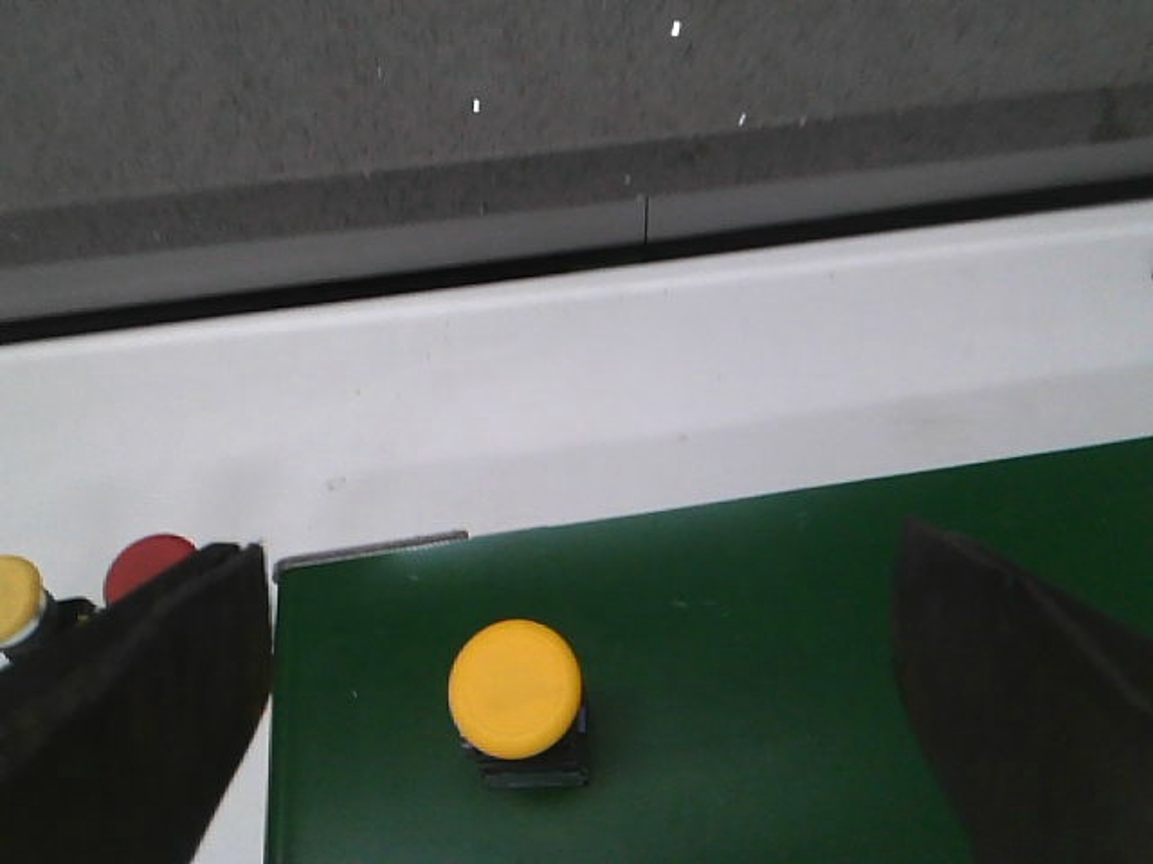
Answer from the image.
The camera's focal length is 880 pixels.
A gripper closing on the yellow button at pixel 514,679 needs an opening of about 1.5 in.
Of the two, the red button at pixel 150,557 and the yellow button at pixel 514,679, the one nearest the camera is the yellow button.
